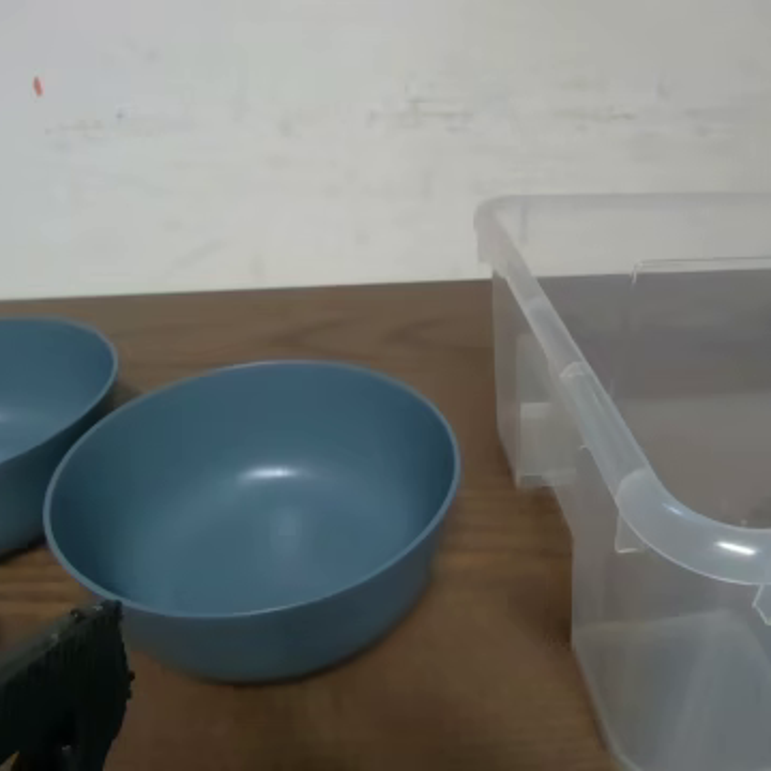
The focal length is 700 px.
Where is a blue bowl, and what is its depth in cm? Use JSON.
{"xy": [251, 495], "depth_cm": 36.5}
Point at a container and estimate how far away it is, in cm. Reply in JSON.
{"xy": [688, 307], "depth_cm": 42.0}
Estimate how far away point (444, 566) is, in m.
0.33
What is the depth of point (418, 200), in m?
0.59
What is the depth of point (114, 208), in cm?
56.5
